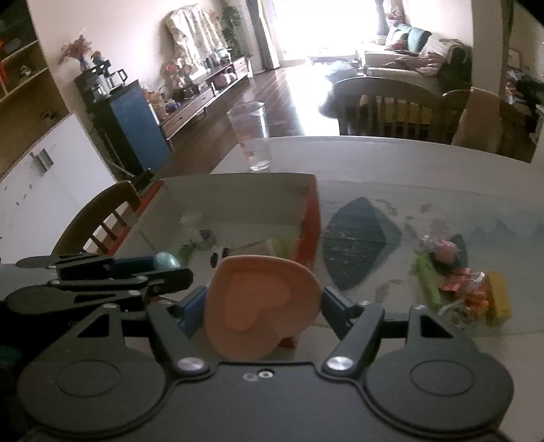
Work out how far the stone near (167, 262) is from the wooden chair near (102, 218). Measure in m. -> Estimated: 0.630 metres.
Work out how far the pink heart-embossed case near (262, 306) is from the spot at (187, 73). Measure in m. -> Estimated: 3.485 metres.
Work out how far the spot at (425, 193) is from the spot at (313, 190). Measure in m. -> Estimated: 0.256 metres.
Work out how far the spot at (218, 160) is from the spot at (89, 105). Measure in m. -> Estimated: 1.375 metres.
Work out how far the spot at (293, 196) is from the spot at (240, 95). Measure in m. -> Estimated: 3.657 metres.
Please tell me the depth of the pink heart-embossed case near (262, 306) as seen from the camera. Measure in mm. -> Looks like 127 millimetres.
